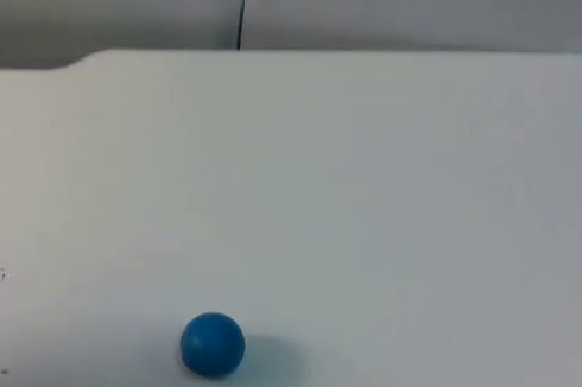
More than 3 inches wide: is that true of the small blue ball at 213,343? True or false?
false

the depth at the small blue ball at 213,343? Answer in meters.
0.437

